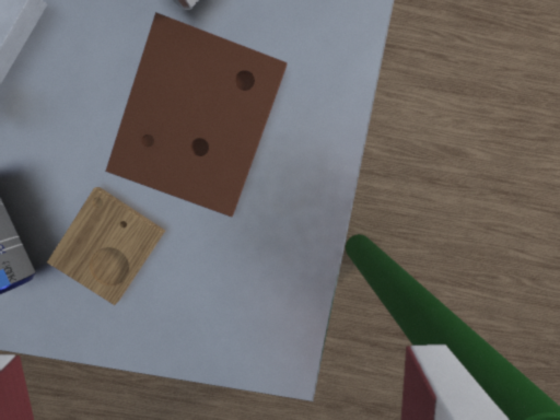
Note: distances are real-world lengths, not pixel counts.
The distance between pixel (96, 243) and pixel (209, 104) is 17 cm.
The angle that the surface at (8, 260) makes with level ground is 72°.
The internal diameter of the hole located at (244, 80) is 2 cm.
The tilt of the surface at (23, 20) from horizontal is 89°.
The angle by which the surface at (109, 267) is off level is 0°.
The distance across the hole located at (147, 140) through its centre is 1 cm.
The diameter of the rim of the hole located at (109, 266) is 4 cm.
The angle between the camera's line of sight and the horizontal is 83°.
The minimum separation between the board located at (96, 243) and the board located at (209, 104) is 2 cm.
